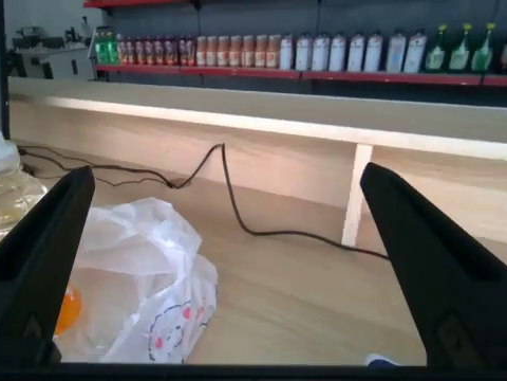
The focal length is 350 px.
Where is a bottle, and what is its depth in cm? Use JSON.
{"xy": [482, 59], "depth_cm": 142.9}
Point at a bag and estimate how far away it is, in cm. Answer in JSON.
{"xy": [144, 279], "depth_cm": 38.5}
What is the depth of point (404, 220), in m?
0.099
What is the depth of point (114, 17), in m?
2.368
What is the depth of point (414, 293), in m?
0.093
